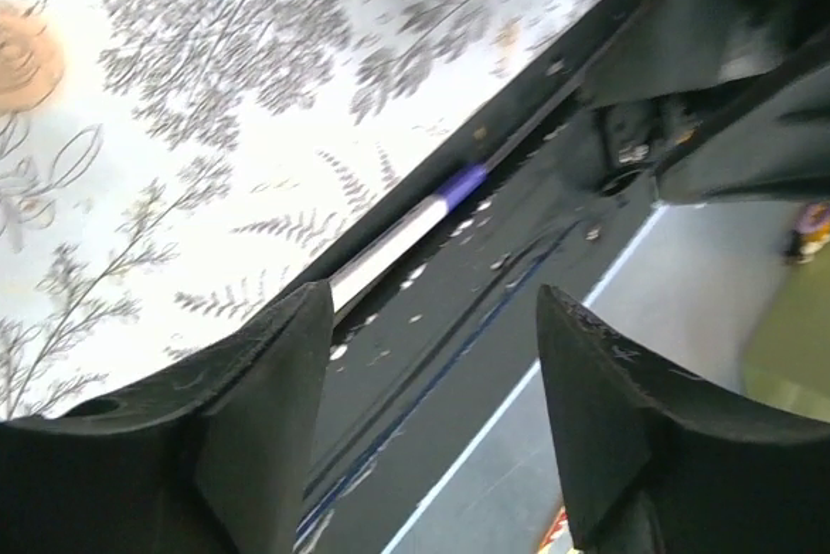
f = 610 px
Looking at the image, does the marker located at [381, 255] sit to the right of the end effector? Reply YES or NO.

NO

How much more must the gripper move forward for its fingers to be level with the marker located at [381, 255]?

0.08m

